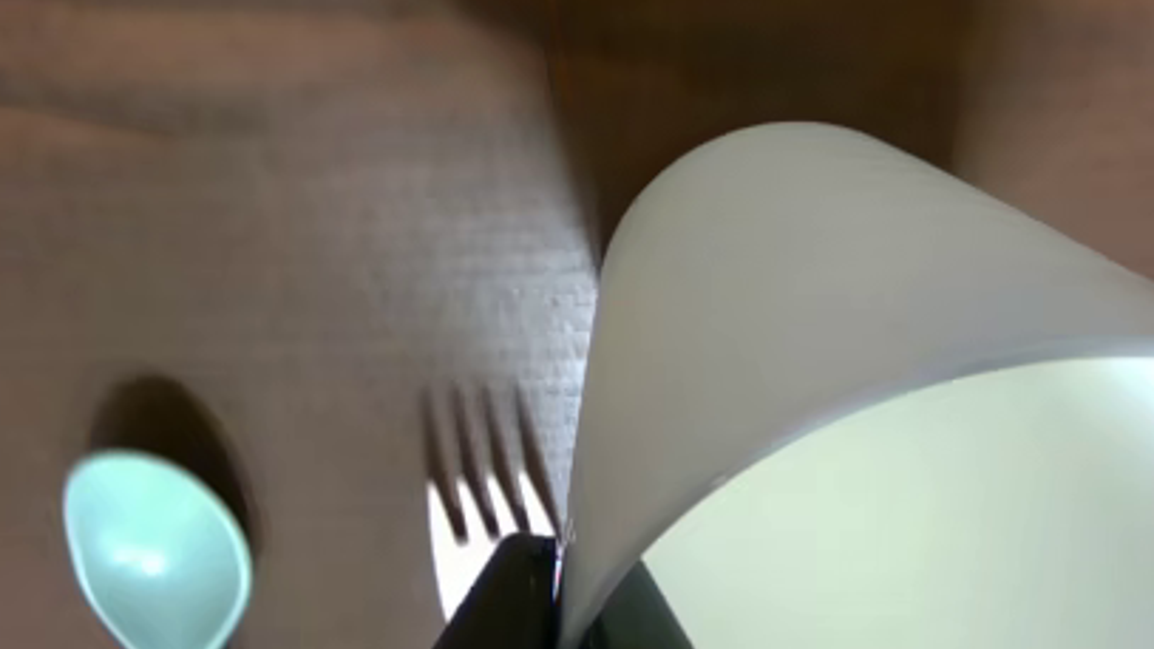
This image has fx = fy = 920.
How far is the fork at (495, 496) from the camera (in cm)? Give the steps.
Real span ≈ 2.3 cm
Edges: (429, 505), (547, 490)
Span in pixels = √((547 - 429)² + (505 - 490)²) = 119 px
Depth = focal length · real span / span in pixels = 920 · 2.3 / 119 = 17.8 cm
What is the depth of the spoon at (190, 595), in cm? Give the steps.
Real span ≈ 2.9 cm
Edges: (114, 634), (251, 566)
Span in pixels = √((251 - 114)² + (634 - 566)²) = 153 px
Depth = focal length · real span / span in pixels = 920 · 2.9 / 153 = 17.4 cm
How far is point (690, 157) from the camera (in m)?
0.142
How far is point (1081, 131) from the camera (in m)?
0.143
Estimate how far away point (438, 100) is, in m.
0.140
